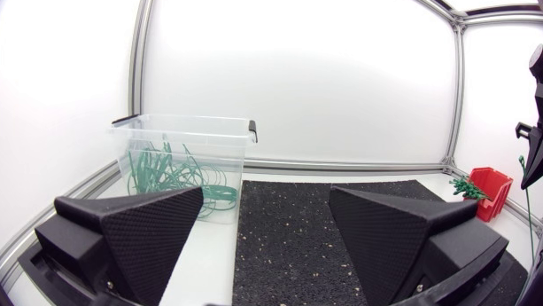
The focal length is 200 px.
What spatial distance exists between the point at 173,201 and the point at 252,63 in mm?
559

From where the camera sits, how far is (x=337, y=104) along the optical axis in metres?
0.62

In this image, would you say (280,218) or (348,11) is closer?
(280,218)

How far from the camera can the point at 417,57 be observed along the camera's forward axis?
585 mm

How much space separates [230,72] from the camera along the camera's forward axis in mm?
561

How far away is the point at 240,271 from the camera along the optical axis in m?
0.24

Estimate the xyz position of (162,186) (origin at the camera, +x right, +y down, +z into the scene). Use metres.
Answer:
(-0.196, 0.064, 0.322)

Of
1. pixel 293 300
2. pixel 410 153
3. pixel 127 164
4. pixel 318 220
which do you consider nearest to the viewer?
pixel 293 300

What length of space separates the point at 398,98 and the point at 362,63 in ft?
0.67

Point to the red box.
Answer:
(486, 184)

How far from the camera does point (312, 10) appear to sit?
0.51 metres

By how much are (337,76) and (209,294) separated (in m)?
0.65

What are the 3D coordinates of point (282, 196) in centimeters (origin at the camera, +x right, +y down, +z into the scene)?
(2.5, 10.2, 46.2)

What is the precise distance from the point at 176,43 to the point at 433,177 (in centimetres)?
110.8

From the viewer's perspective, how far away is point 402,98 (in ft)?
2.08

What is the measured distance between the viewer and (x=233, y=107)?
596mm

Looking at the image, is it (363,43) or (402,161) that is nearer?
(363,43)

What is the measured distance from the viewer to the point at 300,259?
0.28m
